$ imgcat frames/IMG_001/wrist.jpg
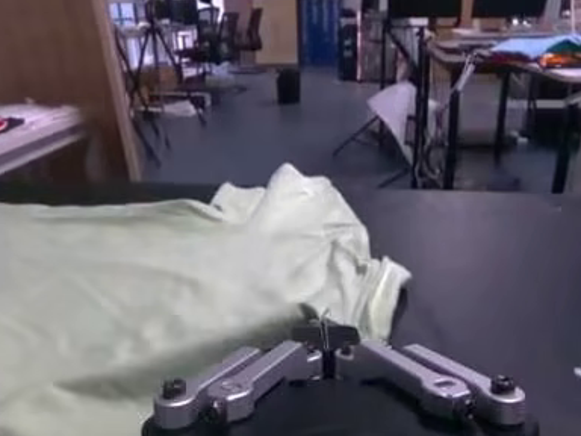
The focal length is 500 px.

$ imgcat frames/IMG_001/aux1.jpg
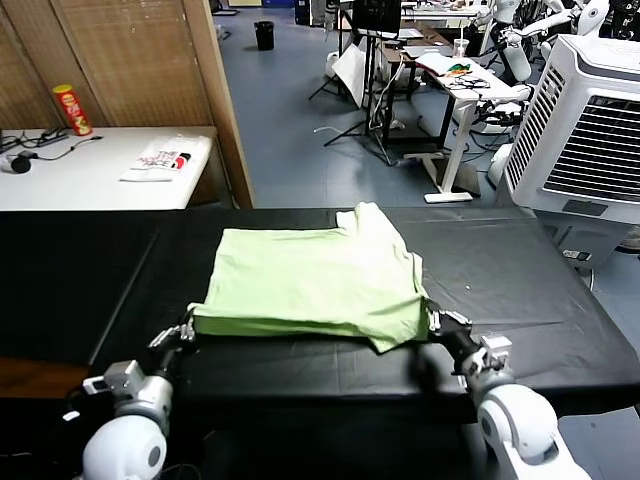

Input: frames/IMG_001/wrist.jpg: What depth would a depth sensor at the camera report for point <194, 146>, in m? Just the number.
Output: 3.84
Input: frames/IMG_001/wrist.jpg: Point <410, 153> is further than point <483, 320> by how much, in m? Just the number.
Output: 2.79
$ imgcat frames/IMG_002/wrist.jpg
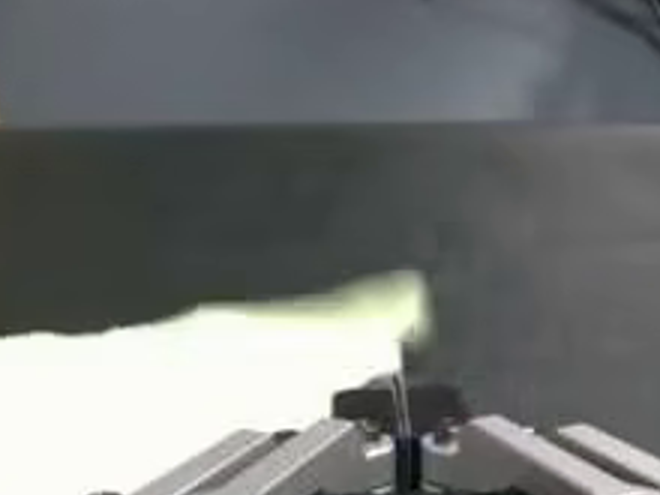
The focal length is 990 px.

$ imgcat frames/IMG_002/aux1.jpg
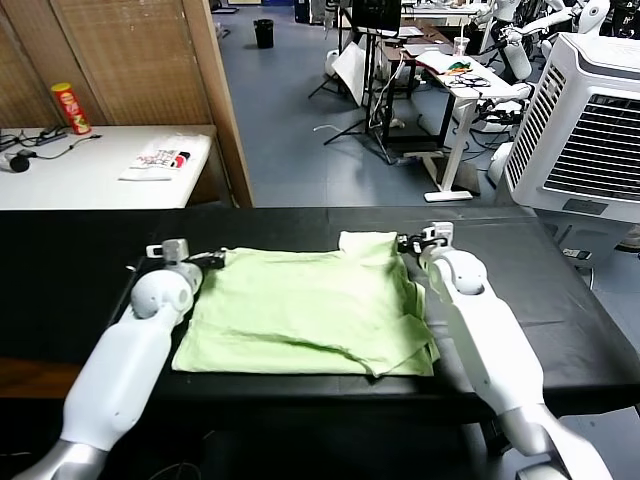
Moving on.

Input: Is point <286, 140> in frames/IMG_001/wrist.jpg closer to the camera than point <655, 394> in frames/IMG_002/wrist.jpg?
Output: no
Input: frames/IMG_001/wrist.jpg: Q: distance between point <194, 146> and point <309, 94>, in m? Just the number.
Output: 2.24
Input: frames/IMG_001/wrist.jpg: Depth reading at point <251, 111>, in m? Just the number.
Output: 4.94
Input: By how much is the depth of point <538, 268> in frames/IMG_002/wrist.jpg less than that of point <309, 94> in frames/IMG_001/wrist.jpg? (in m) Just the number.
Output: 5.37
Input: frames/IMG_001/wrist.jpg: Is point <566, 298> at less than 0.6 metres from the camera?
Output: yes
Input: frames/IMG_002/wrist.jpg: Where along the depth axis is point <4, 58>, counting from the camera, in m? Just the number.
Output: 2.25
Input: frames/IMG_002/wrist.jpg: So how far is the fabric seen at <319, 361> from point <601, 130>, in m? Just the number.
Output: 0.15
